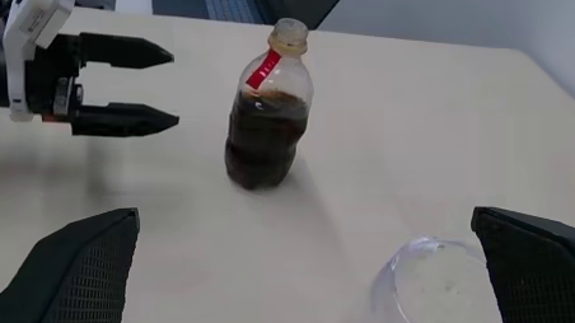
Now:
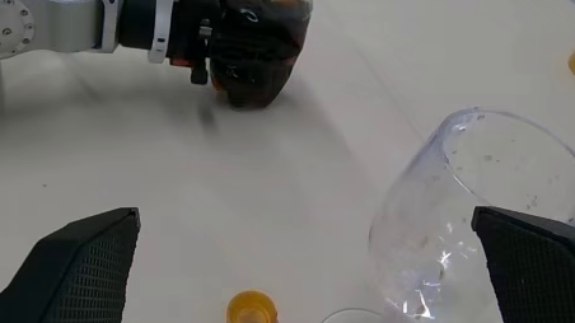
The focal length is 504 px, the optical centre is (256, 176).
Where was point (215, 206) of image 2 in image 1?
[205, 288]
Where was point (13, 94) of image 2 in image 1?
[36, 158]
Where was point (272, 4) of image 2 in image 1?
[283, 101]
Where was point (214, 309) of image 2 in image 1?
out of view
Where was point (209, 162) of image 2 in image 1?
[206, 243]
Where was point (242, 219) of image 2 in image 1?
[229, 304]
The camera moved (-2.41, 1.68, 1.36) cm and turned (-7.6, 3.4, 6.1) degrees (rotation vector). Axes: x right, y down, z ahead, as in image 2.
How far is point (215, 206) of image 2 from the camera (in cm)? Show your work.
In image 1: (205, 288)
Lens distortion: small
Without the rotation = (205, 288) rotated by (7.6, -3.4, -6.1) degrees = (185, 226)
Shift in x = 185 - 215 = -30 px
Pixels from centre = 185 - 256 = -71 px
Depth = (focal length · move right - pixels from centre · move ahead) / shift = (504 · (-2.41) - (-71) · 1.36) / (-30) = (-1214.64 - (-96.56)) / (-30) = -1118.08 / (-30) = 37.3 cm
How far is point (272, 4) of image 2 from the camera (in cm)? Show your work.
In image 1: (283, 101)
Lens distortion: small
Without the rotation = (283, 101) rotated by (7.6, -3.4, -6.1) degrees = (241, 30)
Shift in x = 241 - 272 = -31 px
Pixels from centre = 241 - 256 = -15 px
Depth = (focal length · move right - pixels from centre · move ahead) / shift = (504 · (-2.41) - (-15) · 1.36) / (-31) = (-1214.64 - (-20.4)) / (-31) = -1194.24 / (-31) = 38.5 cm
